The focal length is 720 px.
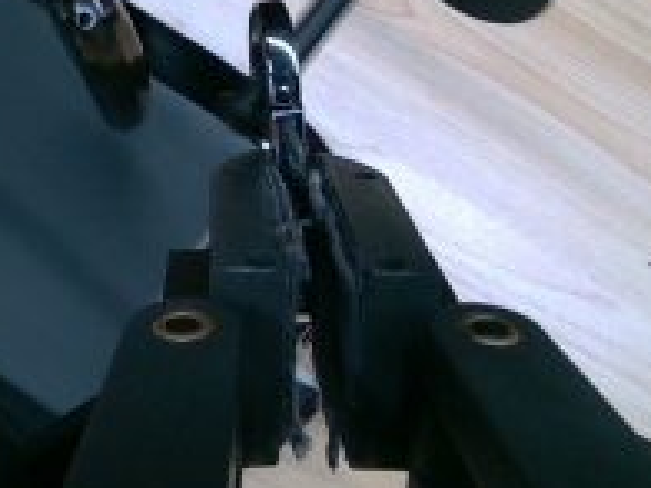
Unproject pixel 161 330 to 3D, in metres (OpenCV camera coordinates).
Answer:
(-0.016, 0.009, 0.071)

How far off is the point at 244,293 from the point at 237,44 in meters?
0.242

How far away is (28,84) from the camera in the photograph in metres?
0.282

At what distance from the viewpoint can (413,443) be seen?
8.4 cm

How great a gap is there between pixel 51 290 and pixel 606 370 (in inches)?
8.63

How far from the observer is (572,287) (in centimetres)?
30.6

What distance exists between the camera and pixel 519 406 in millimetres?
65

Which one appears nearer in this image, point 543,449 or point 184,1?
point 543,449

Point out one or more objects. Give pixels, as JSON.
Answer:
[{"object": "shiny metal clip", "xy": [274, 74]}]

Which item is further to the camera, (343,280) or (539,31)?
(539,31)

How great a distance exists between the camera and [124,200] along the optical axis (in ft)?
0.924

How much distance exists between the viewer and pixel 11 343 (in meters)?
0.269

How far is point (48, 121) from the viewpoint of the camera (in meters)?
0.281

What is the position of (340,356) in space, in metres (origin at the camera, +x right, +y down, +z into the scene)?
(0.001, 0.013, 0.086)

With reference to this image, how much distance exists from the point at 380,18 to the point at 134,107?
0.128m

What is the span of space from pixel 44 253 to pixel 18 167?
37 mm

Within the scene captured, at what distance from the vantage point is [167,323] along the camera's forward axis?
0.073 meters

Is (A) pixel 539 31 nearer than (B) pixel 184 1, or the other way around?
(B) pixel 184 1
